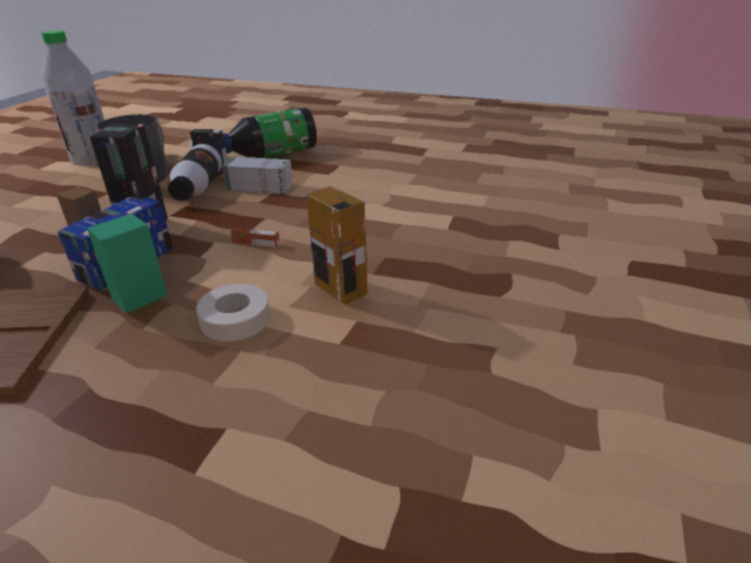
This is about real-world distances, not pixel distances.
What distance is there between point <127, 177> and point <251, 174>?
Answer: 0.170m.
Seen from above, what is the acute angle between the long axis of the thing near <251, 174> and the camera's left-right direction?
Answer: 11 degrees.
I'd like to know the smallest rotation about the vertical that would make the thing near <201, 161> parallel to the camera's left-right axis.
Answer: 88 degrees.
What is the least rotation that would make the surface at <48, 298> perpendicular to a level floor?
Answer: 90 degrees.
